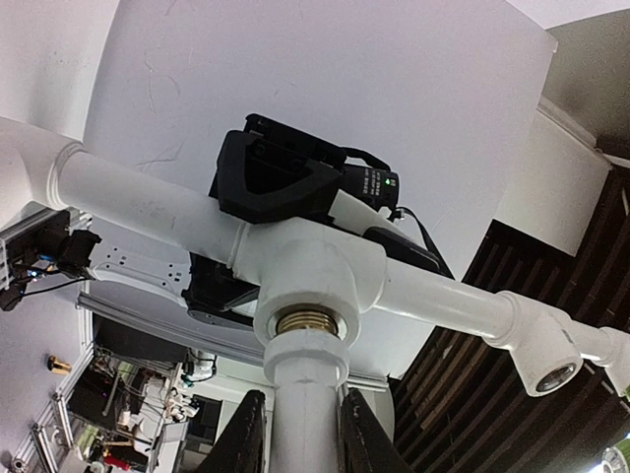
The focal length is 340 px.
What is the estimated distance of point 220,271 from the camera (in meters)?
0.159

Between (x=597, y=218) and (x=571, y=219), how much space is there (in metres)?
0.199

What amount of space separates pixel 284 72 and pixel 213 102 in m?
0.157

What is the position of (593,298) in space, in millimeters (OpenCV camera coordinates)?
(1423, 335, 1222)

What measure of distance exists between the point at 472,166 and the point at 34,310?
101.9 centimetres

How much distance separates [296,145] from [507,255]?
221.0cm

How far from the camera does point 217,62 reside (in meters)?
0.598

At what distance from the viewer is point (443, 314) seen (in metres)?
0.157

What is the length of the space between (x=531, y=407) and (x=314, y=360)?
1.983 metres

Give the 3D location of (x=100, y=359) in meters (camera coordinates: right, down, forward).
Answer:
(-1.726, 1.076, 2.308)

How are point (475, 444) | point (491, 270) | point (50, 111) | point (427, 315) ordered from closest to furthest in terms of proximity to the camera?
1. point (427, 315)
2. point (50, 111)
3. point (475, 444)
4. point (491, 270)

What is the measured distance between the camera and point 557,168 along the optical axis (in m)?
1.227

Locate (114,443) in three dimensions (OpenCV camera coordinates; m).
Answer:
(-2.580, 2.861, 3.362)

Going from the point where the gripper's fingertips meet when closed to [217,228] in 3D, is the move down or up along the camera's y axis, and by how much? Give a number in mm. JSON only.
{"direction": "up", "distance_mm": 53}

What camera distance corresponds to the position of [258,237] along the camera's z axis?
0.430 ft

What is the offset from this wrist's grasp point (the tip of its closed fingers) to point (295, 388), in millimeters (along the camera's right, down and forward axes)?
(-3, -7, -6)

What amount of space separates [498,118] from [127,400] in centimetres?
339.5

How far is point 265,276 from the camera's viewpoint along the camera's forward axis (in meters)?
0.124

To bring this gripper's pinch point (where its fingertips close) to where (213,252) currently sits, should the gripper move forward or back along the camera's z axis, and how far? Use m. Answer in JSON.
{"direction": "forward", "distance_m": 0.039}

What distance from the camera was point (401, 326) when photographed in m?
0.835

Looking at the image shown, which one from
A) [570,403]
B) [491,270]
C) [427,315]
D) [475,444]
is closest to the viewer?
[427,315]

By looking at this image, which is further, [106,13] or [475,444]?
[475,444]

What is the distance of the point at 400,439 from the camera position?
240.3 centimetres

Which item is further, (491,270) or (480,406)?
(491,270)

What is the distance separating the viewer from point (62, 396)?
0.665 metres

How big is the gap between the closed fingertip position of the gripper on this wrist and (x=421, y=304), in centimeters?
8.4
